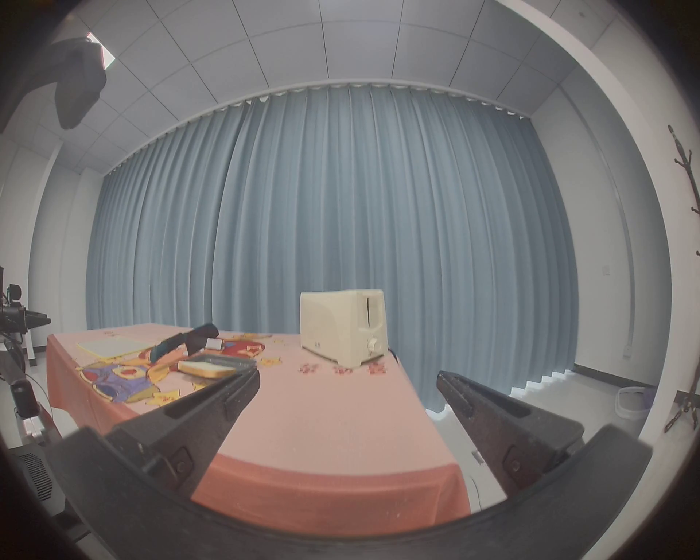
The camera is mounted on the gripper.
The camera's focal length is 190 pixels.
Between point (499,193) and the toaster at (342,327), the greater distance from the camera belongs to point (499,193).
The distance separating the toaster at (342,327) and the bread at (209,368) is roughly 0.9 ft.
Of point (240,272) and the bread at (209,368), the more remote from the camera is point (240,272).
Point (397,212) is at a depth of 4.1 ft.
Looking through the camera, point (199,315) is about 3.9 ft away.
